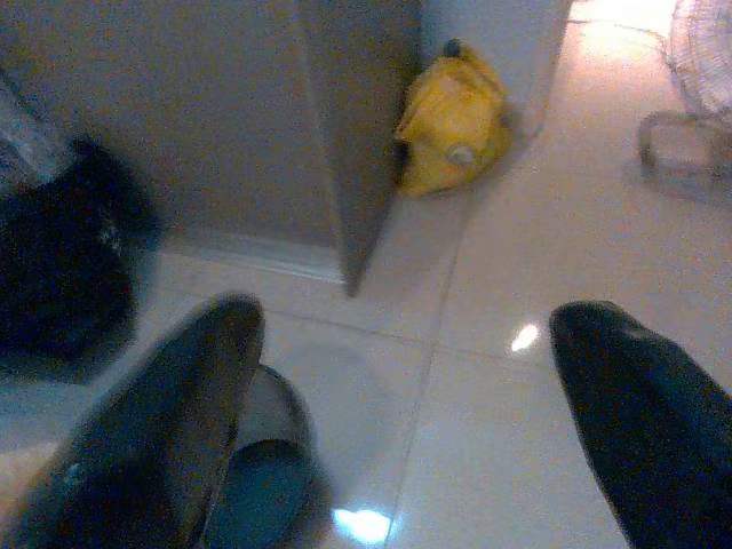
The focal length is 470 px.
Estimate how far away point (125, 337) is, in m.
0.902
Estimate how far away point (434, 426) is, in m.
0.768
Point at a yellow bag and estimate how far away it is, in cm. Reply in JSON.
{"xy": [451, 120], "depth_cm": 92.3}
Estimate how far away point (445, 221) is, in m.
1.022
